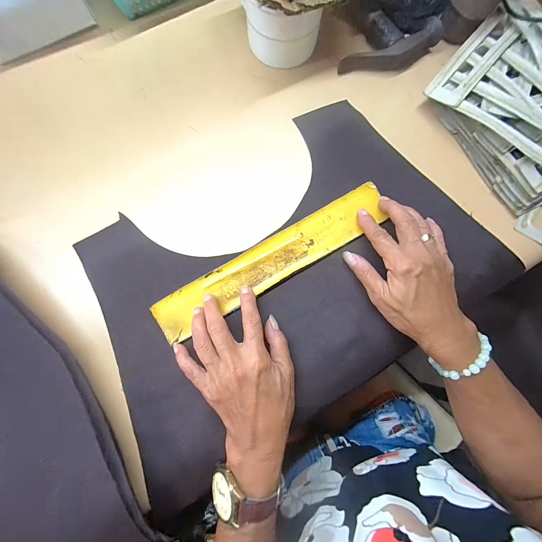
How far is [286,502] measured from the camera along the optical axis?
0.303 meters

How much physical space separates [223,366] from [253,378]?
28 mm

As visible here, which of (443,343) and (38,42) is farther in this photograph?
(38,42)

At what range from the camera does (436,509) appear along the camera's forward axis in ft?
0.646

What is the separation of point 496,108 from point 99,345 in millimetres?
489

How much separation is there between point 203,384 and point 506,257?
0.346m

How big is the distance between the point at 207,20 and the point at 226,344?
39.7 centimetres

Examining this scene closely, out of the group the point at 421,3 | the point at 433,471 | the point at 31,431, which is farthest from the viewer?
the point at 31,431

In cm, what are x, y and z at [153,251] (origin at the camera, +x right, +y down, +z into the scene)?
(-12.6, -2.1, 27.6)

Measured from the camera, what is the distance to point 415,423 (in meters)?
0.373

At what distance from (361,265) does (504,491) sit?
0.253 meters

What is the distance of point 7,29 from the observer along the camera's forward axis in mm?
278

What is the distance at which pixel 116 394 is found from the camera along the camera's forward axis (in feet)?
0.818

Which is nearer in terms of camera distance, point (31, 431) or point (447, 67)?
point (447, 67)

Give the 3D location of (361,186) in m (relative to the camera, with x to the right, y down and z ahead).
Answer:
(0.103, -0.096, 0.291)

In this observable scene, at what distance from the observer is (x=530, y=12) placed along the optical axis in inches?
12.26

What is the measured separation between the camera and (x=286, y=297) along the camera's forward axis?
0.272 meters

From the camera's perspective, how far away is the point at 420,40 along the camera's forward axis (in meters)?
0.315

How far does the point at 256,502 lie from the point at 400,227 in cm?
27.7

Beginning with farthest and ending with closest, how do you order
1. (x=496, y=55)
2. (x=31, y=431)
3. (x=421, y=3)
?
(x=31, y=431)
(x=421, y=3)
(x=496, y=55)

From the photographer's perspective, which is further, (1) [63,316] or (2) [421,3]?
(2) [421,3]

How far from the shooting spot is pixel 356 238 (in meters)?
0.279

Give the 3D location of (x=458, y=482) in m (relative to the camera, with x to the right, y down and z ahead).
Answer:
(0.153, 0.172, 0.210)
